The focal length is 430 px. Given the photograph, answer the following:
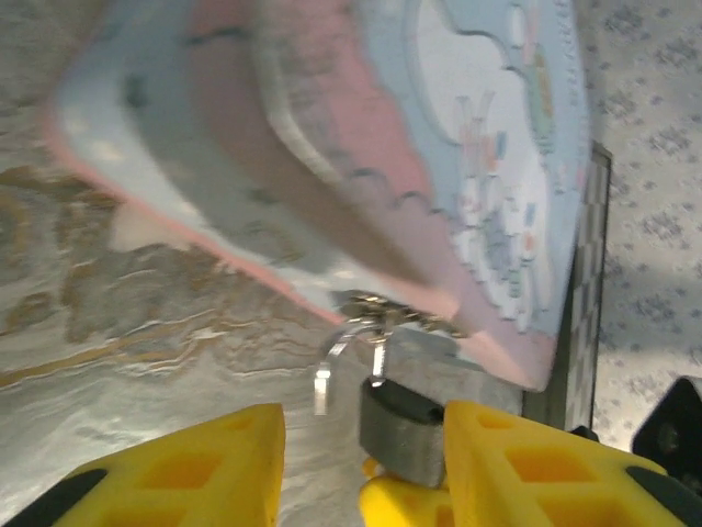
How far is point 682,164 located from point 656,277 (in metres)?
0.156

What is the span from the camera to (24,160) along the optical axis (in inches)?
3.57

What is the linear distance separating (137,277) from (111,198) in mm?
21

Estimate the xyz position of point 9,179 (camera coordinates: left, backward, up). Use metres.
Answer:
(0.072, -0.089, 0.018)

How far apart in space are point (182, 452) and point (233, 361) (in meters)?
0.069

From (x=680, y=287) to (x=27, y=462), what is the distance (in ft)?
2.323

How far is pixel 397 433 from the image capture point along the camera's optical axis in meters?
0.133

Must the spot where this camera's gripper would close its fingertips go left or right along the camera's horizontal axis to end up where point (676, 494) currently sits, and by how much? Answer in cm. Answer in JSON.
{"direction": "right", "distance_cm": 4.1}

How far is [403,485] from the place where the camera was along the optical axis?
0.146 m

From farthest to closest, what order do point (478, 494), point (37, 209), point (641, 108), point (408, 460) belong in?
point (641, 108)
point (408, 460)
point (37, 209)
point (478, 494)

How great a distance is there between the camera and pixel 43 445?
0.097 metres

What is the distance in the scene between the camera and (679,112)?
1.880ft

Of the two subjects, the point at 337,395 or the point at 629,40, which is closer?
the point at 337,395

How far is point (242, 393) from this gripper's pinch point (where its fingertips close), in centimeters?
6.4

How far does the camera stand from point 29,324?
0.093 m

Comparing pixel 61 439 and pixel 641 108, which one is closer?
pixel 61 439

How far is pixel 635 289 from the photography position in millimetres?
611

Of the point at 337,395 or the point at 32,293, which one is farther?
the point at 337,395

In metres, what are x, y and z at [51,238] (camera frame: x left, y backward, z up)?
(0.069, -0.096, 0.006)

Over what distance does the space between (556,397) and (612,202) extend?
359mm

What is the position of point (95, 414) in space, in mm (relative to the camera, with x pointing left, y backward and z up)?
(65, -106, -37)

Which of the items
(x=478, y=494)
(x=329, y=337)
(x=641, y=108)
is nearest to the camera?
(x=478, y=494)

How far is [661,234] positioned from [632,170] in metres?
0.098

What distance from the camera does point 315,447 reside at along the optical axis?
17.5cm

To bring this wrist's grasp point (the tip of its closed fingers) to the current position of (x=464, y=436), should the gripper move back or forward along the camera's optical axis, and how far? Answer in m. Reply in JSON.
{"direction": "back", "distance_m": 0.017}

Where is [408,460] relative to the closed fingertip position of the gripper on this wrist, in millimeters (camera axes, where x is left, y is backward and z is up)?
(-15, -44, -28)

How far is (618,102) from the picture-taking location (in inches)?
24.19
